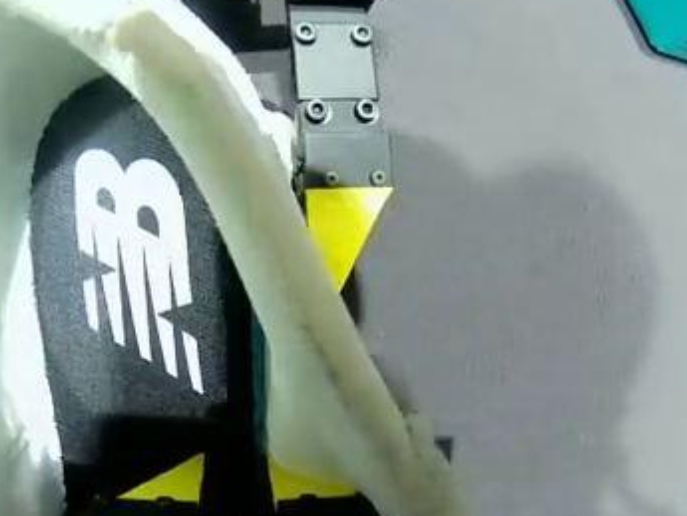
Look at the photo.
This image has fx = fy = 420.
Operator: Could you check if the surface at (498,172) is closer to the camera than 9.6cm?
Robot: No.
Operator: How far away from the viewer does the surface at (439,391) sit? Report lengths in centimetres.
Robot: Approximately 13.6cm.
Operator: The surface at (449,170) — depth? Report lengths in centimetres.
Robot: Approximately 14.3cm.
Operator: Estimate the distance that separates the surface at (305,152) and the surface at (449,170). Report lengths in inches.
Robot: Approximately 2.6in.
